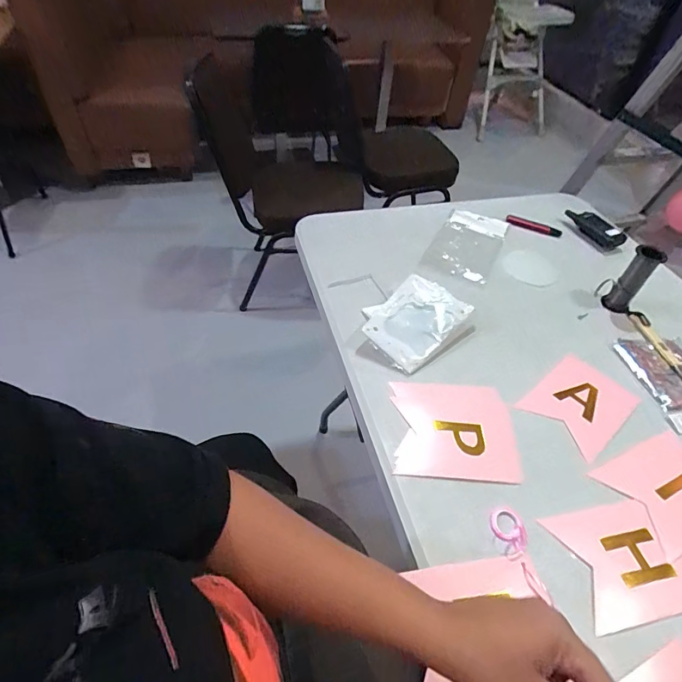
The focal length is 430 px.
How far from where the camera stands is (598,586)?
1.564 feet

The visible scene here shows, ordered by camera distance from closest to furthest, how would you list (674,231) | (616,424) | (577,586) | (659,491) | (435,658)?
(435,658) < (577,586) < (659,491) < (616,424) < (674,231)

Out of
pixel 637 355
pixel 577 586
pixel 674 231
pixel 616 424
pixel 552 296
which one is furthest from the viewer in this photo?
pixel 674 231

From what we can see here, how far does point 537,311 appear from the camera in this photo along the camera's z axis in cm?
76.9

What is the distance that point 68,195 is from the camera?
2246 millimetres

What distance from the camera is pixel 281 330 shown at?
1.71 meters

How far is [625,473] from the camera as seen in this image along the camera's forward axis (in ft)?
1.87

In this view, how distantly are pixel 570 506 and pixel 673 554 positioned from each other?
12.0 centimetres

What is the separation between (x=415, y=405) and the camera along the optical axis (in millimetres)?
618

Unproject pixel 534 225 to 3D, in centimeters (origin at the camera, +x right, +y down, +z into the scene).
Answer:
(43.7, -26.1, 96.7)

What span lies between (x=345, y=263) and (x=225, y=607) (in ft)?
2.78

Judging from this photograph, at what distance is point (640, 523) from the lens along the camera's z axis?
526 millimetres

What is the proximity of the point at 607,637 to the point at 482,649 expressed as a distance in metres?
0.28

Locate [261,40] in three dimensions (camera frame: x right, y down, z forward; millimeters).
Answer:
(-235, -886, 1260)

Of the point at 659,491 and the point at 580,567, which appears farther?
the point at 659,491

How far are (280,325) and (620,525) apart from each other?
1361 millimetres

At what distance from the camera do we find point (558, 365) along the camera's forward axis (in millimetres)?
682

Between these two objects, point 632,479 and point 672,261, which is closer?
point 632,479

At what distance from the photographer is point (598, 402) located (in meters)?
0.65

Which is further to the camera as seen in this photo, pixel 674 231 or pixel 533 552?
pixel 674 231

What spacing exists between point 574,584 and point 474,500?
132 mm

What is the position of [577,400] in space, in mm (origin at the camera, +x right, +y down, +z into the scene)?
(357, 90, 645)

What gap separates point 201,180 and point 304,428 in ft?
5.16
